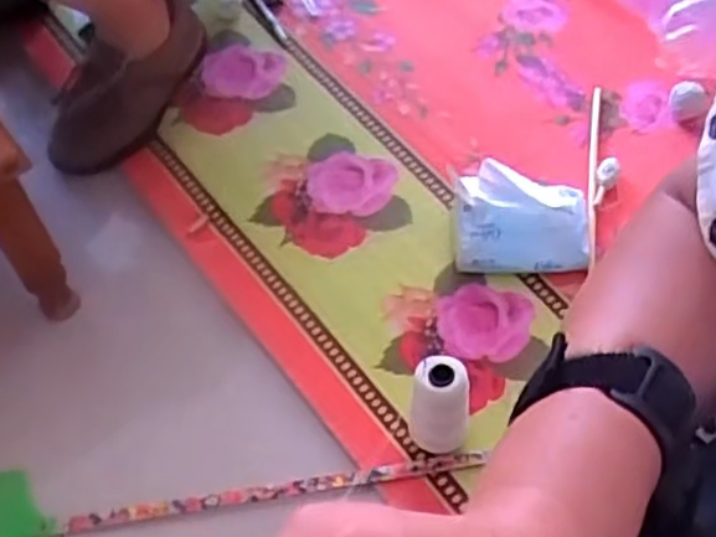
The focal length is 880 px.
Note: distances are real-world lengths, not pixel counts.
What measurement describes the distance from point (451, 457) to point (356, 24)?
0.581 metres

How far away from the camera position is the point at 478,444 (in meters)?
0.809

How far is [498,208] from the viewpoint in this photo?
2.970ft

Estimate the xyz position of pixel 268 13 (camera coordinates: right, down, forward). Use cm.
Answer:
(-10.5, -30.9, 113.7)

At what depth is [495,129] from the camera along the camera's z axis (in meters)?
1.026

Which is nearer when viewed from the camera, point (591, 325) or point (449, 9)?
point (591, 325)

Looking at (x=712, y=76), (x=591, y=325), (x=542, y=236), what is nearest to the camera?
(x=591, y=325)

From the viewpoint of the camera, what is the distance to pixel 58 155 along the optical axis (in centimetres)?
100.3

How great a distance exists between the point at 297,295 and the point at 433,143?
0.258 metres

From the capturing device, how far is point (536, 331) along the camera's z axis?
34.71 inches

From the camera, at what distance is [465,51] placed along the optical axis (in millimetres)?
1093

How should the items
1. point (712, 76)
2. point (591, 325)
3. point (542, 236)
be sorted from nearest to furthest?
point (591, 325), point (542, 236), point (712, 76)

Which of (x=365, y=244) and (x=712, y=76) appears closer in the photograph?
(x=365, y=244)

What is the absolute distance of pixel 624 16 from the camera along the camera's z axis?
3.701 feet

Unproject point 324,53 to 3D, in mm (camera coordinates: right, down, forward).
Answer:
(-36, -257, 1116)

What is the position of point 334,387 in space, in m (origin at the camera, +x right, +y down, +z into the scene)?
(-0.022, 0.118, 0.856)

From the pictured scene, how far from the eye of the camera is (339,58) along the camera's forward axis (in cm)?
111.1

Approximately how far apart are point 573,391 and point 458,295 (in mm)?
612

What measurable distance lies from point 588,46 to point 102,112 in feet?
1.905

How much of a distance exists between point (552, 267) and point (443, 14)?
0.384 meters

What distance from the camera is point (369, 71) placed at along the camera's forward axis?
1.091m

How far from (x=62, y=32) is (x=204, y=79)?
0.607 feet
